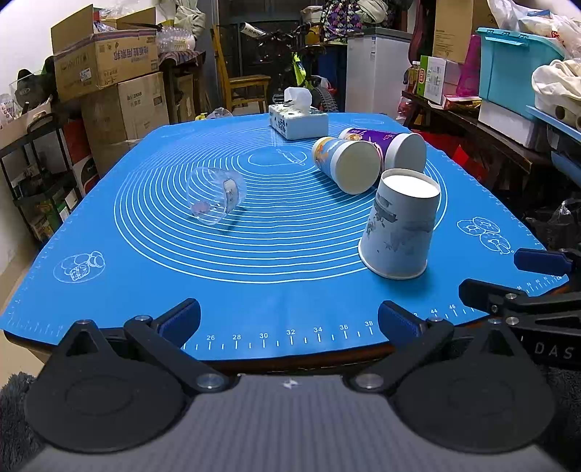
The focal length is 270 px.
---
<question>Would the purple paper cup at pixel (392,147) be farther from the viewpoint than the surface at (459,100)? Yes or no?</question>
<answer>no</answer>
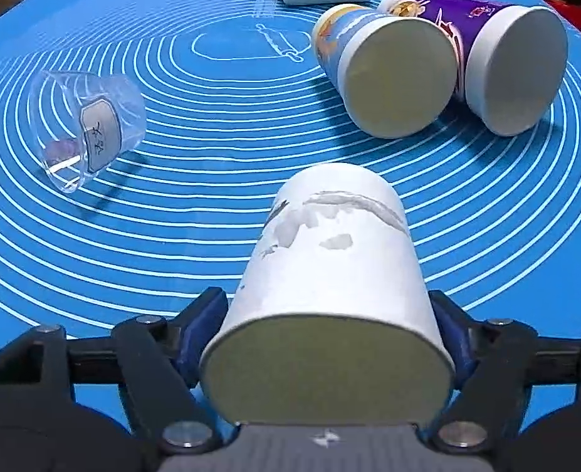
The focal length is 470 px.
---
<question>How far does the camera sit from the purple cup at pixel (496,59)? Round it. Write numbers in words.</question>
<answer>twenty-two centimetres</answer>
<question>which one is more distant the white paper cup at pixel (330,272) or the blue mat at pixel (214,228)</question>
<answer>the blue mat</answer>
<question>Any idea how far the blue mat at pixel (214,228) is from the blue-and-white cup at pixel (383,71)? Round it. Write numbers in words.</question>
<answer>twelve centimetres</answer>
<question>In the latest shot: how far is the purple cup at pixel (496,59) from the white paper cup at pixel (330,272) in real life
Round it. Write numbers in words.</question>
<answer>eighteen centimetres</answer>
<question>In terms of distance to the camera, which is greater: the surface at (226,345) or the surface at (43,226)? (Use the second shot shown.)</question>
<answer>the surface at (43,226)</answer>
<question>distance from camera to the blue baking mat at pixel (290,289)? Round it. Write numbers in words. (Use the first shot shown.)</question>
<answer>twenty-two centimetres</answer>
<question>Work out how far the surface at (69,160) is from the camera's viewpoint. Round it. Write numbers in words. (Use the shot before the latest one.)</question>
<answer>eighty-six centimetres</answer>
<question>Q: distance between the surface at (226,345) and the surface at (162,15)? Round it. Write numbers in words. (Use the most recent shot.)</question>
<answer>forty-one centimetres</answer>
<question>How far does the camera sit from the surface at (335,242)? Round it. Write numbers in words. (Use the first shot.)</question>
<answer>twenty-seven centimetres</answer>
